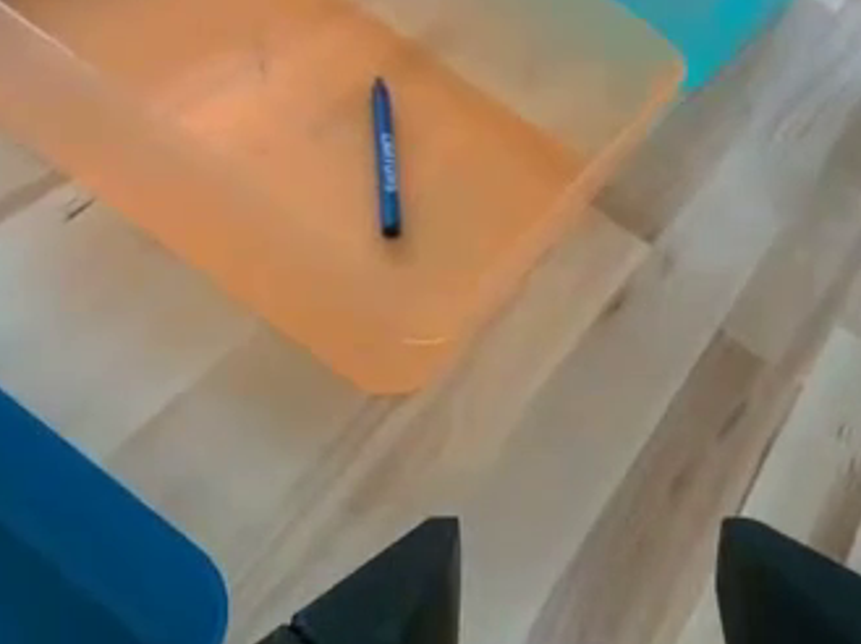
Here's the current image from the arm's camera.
<question>How far is the orange bin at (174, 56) in front of your fingers, counting only the gripper's forward direction, in centimetres?</question>
<answer>Close to 28.2 centimetres.</answer>
<question>Tell me how the hand must move, in its own frame, to be at the blue pen at (378, 90). Use centimetres.</question>
<answer>That's 7.6 centimetres to the left, 6.2 centimetres up and 30.0 centimetres forward.</answer>
<question>Would the gripper have to move left or right to meet the orange bin?</question>
<answer>Left.</answer>
